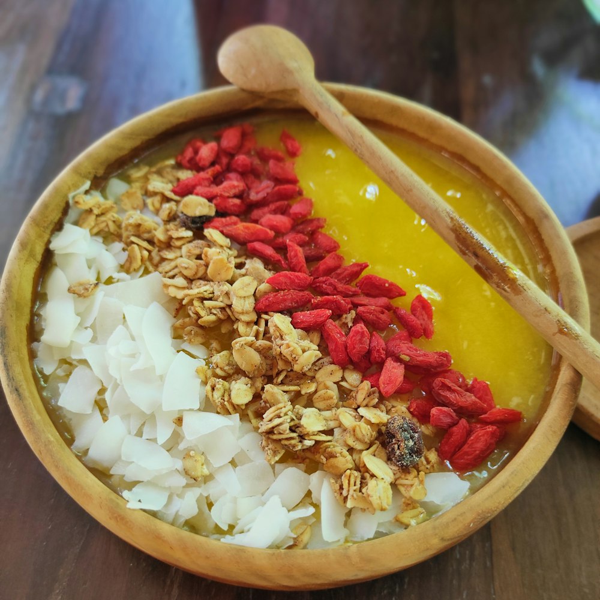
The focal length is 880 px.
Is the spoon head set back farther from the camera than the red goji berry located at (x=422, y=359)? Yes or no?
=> Yes.
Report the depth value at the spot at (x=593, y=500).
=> ~258 millimeters.
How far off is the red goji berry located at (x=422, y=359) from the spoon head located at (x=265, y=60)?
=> ~112 millimeters.
